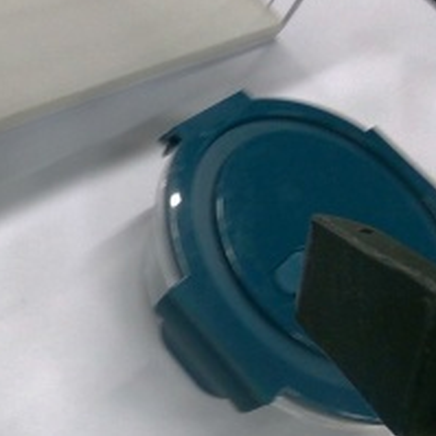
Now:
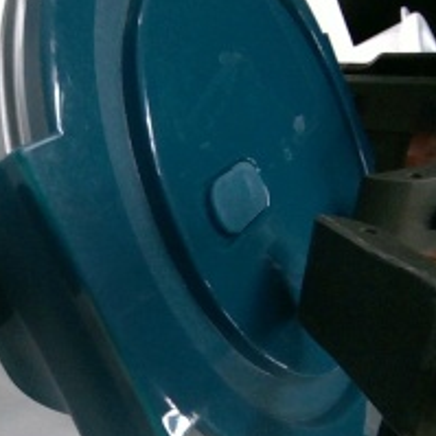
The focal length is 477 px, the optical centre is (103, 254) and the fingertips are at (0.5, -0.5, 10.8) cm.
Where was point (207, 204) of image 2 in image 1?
[273, 283]
